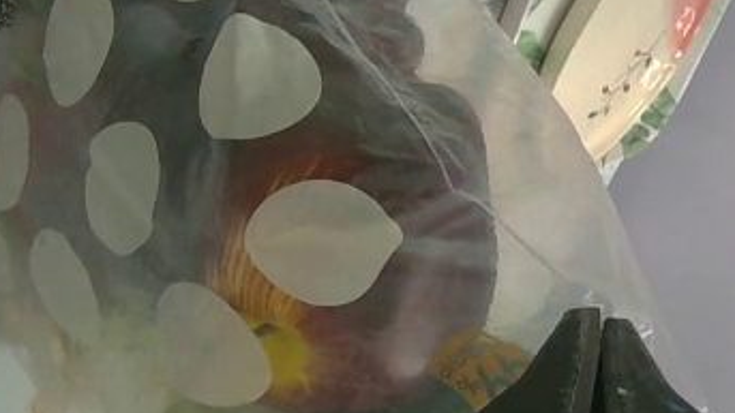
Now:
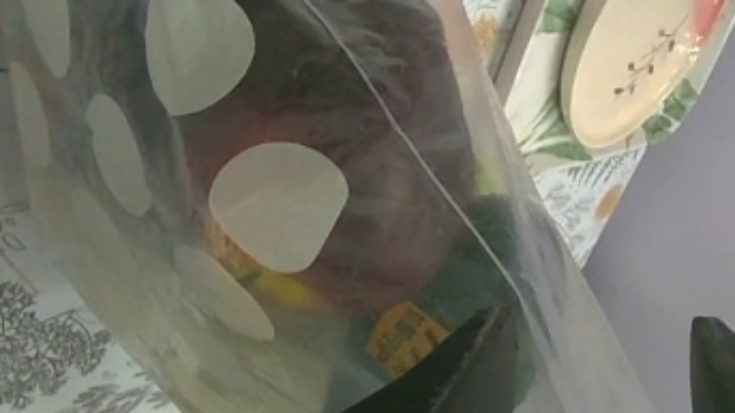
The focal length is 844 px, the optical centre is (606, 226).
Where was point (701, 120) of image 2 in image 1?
[679, 131]
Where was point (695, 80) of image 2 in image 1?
[674, 88]
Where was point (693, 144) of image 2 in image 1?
[670, 154]
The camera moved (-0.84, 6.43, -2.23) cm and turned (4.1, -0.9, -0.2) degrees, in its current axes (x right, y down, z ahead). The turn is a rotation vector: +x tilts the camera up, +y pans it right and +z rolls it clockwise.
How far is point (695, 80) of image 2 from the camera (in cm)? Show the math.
In image 1: (674, 88)
Lens distortion: small
Corrected for the turn = (674, 88) rotated by (-4.1, 0.9, 0.2) degrees = (687, 150)
Disparity in y = 150 - 80 = 70 px
Pixels from centre = 150 - 226 = -76 px
Depth = (focal length × move down - pixels from centre × move ahead) / disparity = (844 × 6.43 - (-76) × (-2.23)) / 70 = (5426.92 - 169.48) / 70 = 5257.44 / 70 = 75.1 cm
